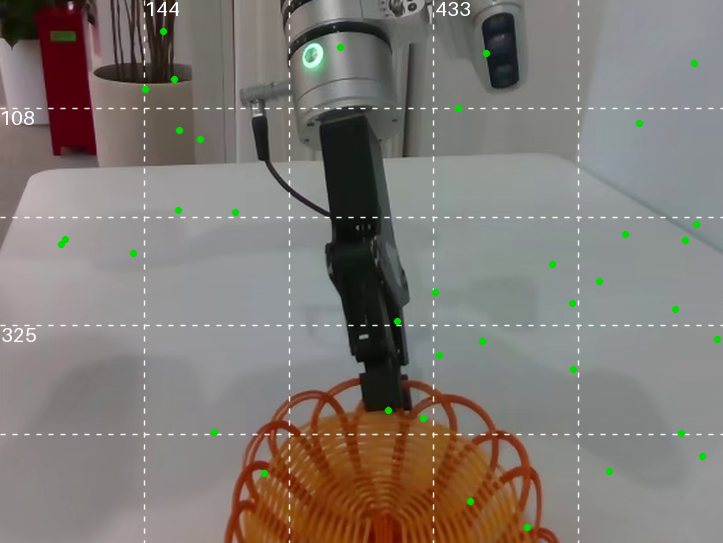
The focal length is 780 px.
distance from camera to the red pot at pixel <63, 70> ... 302.7 centimeters
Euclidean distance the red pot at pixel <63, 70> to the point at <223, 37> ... 161.0 centimeters
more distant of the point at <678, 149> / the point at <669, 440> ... the point at <678, 149>
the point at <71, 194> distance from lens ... 74.2 centimeters
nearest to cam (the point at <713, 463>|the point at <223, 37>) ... the point at <713, 463>
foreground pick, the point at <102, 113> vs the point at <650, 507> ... the point at <650, 507>
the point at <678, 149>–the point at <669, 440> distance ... 41.7 centimeters
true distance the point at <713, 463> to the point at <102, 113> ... 229.9 centimeters
